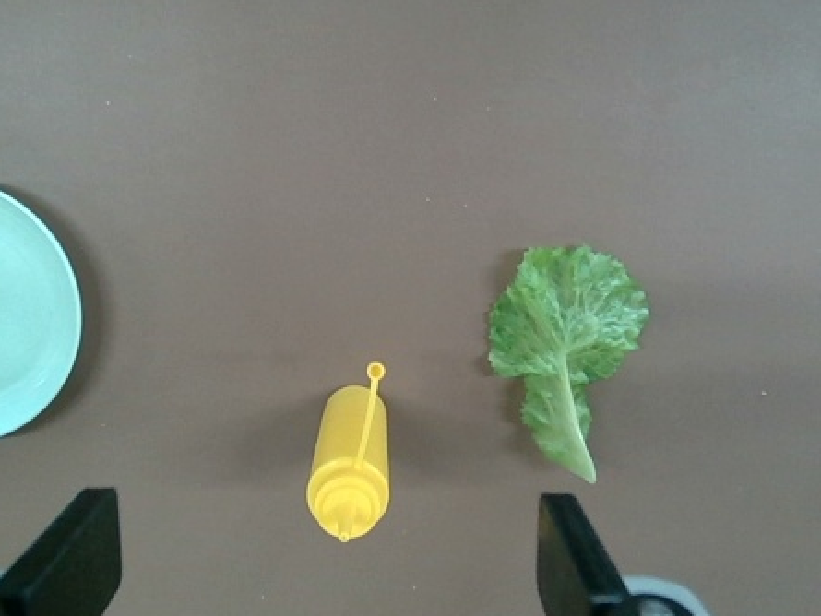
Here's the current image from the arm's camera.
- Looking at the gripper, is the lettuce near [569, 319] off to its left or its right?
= right
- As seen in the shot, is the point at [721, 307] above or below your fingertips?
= above
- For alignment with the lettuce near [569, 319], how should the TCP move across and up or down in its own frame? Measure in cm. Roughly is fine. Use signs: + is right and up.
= 15, -3
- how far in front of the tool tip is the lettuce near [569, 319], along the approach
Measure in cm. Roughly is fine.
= 36
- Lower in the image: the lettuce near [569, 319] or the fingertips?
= the fingertips
